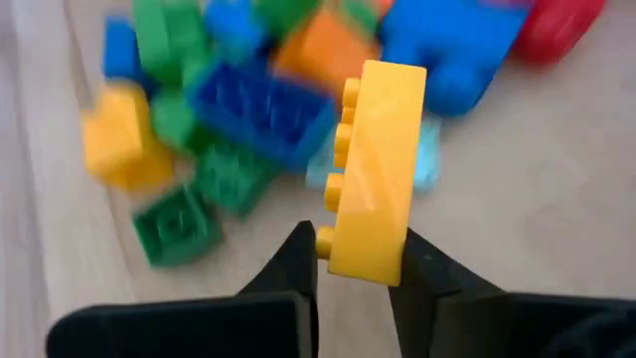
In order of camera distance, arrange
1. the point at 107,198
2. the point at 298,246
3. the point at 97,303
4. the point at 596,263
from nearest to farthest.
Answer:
the point at 298,246 < the point at 596,263 < the point at 97,303 < the point at 107,198

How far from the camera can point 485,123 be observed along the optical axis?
0.176 metres

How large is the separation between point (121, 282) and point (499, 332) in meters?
0.189

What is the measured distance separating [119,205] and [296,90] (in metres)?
0.132

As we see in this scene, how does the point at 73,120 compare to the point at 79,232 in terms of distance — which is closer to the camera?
the point at 79,232

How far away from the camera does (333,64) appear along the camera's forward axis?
15.2cm

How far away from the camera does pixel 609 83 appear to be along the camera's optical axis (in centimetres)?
17.3

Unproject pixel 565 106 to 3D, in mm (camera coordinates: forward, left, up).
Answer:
(172, -133, 39)

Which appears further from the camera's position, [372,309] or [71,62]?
[71,62]

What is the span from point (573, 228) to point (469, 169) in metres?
0.053

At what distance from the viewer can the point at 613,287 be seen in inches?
5.45

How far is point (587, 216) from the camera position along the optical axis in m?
0.150

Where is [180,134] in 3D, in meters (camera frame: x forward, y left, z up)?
(0.167, 0.072, 0.023)

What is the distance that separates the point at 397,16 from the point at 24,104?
26.9 cm

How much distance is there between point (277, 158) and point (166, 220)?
0.213 feet

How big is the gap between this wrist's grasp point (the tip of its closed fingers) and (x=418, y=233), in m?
0.065

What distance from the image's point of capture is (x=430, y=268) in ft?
0.240

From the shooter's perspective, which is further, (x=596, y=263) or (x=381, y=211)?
(x=596, y=263)

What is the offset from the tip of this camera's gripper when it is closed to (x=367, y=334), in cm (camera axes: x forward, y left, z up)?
(3.9, -1.2, -5.3)

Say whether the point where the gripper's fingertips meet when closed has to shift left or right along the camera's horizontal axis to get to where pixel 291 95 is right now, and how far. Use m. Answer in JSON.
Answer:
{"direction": "left", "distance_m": 0.023}

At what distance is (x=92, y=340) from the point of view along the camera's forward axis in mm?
37

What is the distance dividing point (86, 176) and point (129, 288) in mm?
82

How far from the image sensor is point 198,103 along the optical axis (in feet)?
0.485

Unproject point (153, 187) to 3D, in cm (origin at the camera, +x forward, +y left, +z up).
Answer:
(19.2, 9.9, -0.5)

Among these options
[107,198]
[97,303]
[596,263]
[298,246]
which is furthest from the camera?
[107,198]

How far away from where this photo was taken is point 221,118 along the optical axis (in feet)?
0.483

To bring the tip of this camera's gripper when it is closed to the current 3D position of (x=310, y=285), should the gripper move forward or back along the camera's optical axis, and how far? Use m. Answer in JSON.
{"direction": "back", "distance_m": 0.041}
